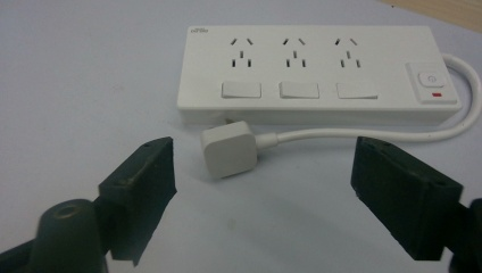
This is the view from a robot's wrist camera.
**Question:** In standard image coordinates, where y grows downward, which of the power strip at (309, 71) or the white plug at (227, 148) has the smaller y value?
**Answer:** The power strip

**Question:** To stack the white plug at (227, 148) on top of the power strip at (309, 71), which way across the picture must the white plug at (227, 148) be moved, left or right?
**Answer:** Right

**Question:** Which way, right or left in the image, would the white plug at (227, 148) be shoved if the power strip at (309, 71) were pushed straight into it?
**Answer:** Left

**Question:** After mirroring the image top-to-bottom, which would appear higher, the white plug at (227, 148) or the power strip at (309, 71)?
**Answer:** The white plug

